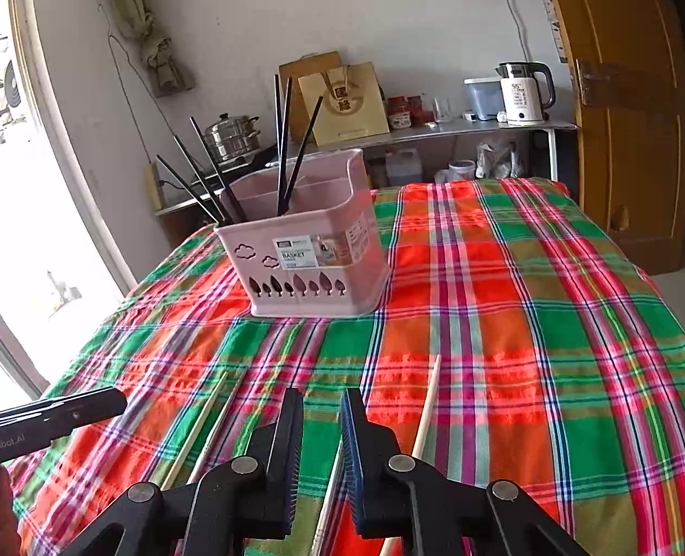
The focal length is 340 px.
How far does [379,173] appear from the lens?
60.73 inches

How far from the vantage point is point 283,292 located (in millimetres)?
343

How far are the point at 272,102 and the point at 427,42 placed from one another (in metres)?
0.829

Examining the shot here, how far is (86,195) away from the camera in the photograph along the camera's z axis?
1113 millimetres

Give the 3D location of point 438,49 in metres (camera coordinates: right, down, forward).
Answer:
(0.463, -1.078, 1.265)

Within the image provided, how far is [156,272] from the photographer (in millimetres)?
576

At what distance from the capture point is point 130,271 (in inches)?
51.67

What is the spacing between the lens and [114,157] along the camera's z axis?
3.937 feet

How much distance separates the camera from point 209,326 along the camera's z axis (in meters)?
0.366

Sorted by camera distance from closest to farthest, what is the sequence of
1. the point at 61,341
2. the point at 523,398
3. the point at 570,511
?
the point at 570,511
the point at 523,398
the point at 61,341

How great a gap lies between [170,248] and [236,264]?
141.5 cm

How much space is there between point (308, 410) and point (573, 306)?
0.806 feet

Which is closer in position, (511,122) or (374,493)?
(374,493)

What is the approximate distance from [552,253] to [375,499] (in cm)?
36.0

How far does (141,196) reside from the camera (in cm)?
135.8

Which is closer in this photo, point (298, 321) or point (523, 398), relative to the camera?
point (523, 398)

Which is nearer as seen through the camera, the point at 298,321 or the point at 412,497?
the point at 412,497

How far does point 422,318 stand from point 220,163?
4.554 ft

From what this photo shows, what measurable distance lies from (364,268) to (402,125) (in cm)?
125.7

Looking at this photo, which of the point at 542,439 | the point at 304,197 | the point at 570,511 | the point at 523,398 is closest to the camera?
the point at 570,511

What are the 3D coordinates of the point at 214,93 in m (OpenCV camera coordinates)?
(-0.665, -1.025, 1.546)

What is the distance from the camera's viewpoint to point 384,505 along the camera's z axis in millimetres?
64

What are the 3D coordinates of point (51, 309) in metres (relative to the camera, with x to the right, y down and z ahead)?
(-3.316, 0.255, 2.786)
